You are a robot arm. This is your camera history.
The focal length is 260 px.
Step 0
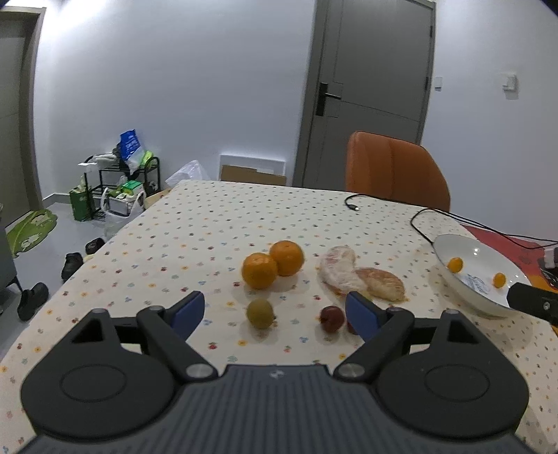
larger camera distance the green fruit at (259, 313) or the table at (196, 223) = table
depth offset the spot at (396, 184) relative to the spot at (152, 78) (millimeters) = -688
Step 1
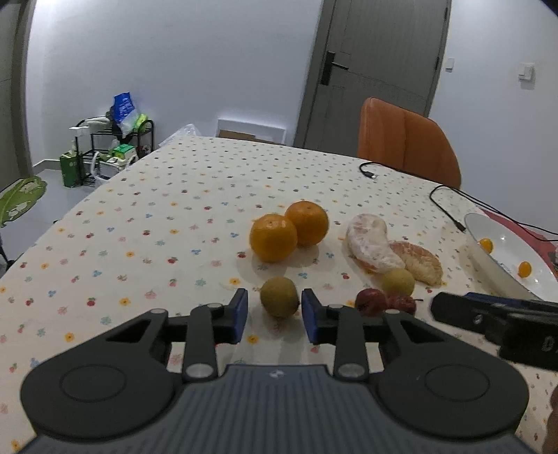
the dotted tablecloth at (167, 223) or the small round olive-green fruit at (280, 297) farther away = dotted tablecloth
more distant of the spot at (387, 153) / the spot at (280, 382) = spot at (387, 153)
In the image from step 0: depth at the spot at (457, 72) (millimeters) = 1069
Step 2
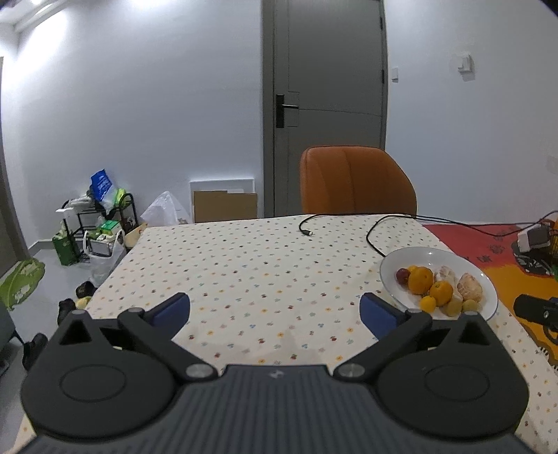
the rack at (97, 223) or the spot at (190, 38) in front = spot at (190, 38)
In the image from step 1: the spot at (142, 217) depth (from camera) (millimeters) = 230
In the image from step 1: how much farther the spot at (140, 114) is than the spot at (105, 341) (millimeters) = 1435
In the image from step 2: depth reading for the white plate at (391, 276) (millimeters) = 377
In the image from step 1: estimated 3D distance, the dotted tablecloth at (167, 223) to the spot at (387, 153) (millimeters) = 611
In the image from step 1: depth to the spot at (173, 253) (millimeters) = 199
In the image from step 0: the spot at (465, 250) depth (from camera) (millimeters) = 373
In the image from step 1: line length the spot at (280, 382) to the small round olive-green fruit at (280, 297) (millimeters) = 102
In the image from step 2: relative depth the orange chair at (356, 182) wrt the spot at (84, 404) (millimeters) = 780
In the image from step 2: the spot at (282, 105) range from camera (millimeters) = 1571
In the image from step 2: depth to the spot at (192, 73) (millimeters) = 1423
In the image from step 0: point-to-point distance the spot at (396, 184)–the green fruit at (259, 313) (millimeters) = 728
